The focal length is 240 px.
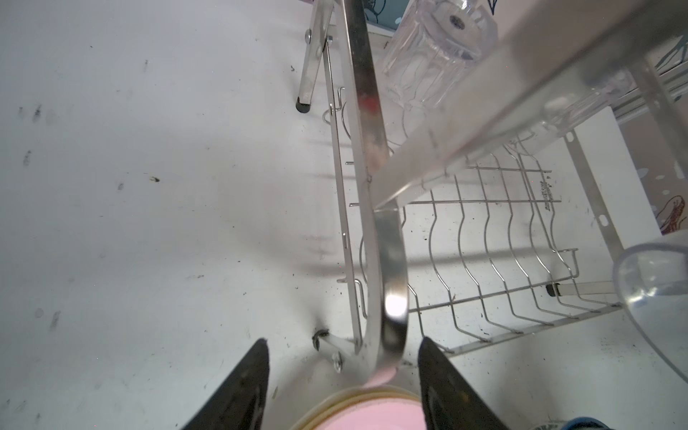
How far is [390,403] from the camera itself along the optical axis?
0.580 ft

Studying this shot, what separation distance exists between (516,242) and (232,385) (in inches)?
13.81

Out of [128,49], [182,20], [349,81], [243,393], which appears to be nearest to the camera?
[243,393]

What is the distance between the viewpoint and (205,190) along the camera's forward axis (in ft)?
0.715

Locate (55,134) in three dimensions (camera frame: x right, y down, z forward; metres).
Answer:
(-0.232, -0.056, 0.195)

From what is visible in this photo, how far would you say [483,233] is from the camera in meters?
0.295

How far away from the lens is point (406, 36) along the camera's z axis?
17.6cm

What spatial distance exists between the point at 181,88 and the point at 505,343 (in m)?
0.423

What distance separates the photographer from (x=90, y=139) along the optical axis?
20.2 cm

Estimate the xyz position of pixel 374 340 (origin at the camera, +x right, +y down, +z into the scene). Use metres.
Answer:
(0.012, 0.047, 0.093)

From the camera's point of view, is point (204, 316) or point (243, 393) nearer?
point (243, 393)

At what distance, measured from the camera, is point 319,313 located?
218 mm

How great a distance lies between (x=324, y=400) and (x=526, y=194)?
13.92 inches

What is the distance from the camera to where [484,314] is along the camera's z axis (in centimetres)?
26.9

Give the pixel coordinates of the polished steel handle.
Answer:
(387, 261)

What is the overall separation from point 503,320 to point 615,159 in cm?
44.6

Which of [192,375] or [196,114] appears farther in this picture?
[196,114]

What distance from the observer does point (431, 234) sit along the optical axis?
10.70 inches
